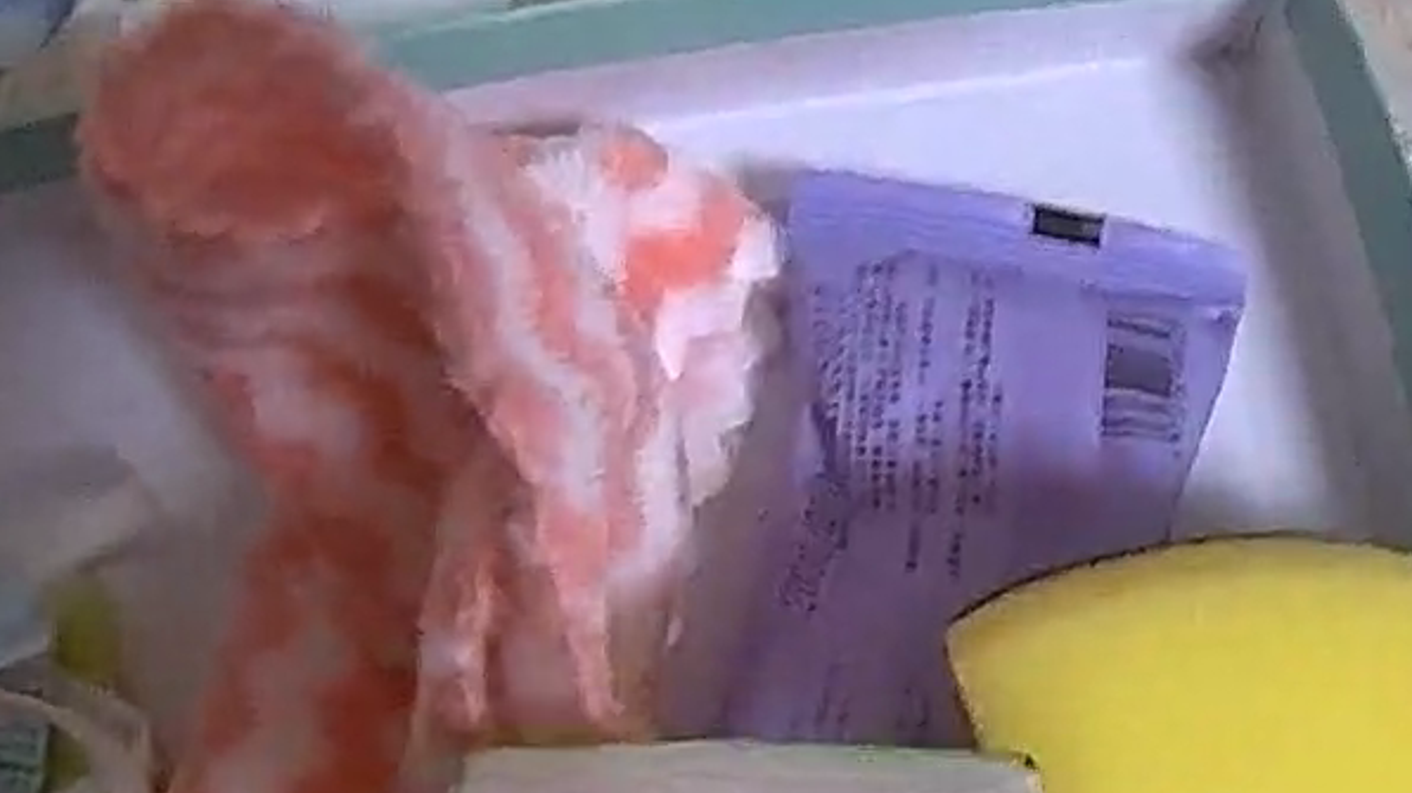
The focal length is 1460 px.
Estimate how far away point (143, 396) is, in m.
0.200
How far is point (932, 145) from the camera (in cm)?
20.2
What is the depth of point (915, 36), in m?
0.196
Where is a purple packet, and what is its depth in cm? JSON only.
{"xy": [1003, 363], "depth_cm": 17.6}
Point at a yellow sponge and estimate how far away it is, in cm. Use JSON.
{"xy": [1330, 758], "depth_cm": 13.3}
